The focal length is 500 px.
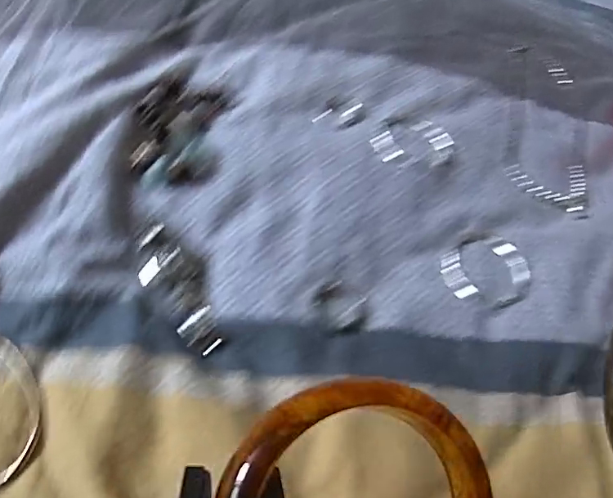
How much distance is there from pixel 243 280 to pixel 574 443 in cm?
15.8

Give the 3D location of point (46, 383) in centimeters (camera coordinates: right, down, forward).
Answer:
(-9.6, 4.8, 16.3)

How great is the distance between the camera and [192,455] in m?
0.155

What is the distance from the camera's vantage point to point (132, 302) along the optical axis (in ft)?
0.609

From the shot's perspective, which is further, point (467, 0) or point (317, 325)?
point (467, 0)

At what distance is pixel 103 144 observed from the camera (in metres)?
0.222

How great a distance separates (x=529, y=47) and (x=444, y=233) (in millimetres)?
237

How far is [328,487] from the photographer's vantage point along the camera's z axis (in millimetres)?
158

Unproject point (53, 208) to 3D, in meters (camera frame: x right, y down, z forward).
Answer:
(-0.110, -0.022, 0.201)

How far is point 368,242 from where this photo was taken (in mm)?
220

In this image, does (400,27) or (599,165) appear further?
(400,27)

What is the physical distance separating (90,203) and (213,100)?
0.089 meters

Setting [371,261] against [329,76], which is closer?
[371,261]

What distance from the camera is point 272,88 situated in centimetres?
26.7

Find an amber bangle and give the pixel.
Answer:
(451,453)

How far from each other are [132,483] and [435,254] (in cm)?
15.8

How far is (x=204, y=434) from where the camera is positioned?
0.528ft

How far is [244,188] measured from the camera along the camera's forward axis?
8.85 inches
